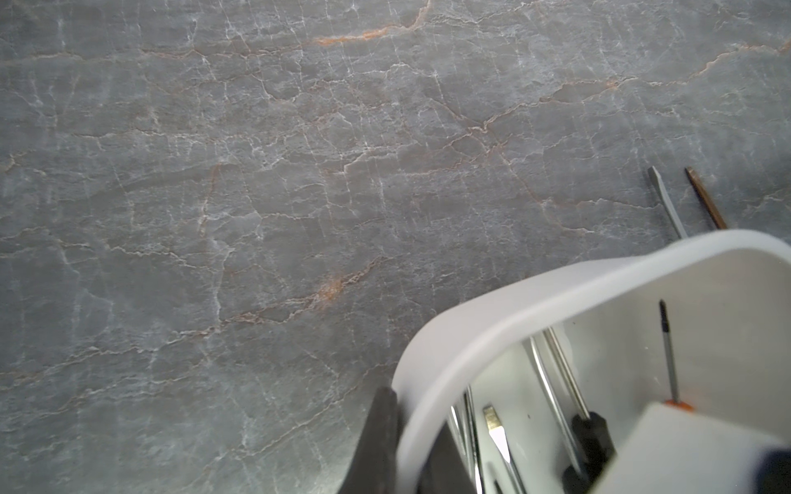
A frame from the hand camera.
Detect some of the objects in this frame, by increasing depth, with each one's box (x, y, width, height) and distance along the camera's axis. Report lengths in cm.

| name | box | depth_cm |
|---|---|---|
| screwdriver | [648, 166, 40, 73] | 21.0 |
| brown metal rod | [685, 167, 43, 62] | 21.9 |

